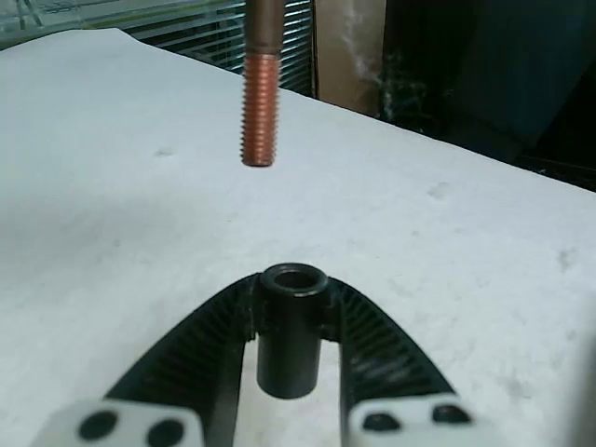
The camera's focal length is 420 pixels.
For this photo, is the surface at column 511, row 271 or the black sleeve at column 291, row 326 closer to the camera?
black sleeve at column 291, row 326
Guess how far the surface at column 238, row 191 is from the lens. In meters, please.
0.340
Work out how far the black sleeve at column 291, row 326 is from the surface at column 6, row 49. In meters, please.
0.647
